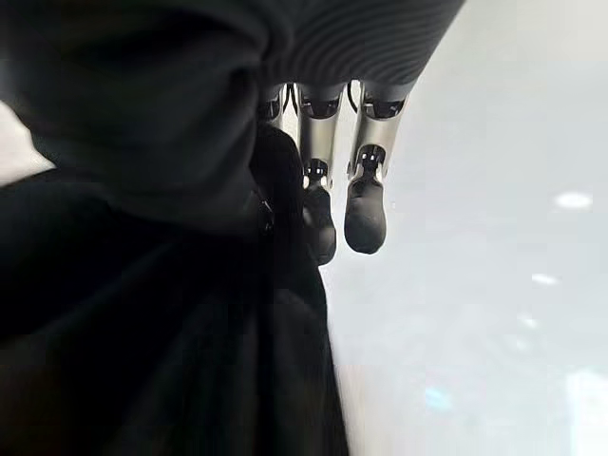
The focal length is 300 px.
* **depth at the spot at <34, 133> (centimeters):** 7.8
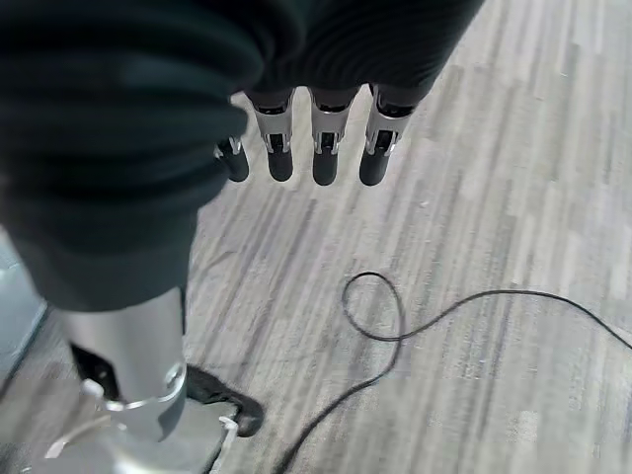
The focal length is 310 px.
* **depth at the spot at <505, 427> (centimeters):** 52.9
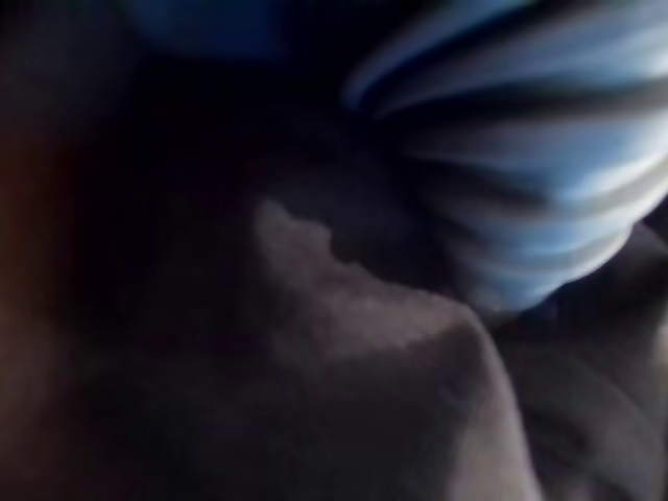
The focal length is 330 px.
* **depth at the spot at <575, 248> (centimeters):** 6.6
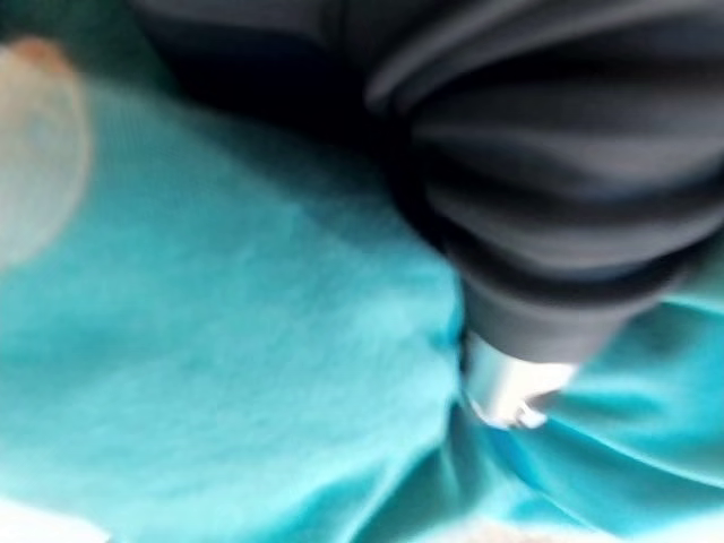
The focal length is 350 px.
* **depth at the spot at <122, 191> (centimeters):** 8.6
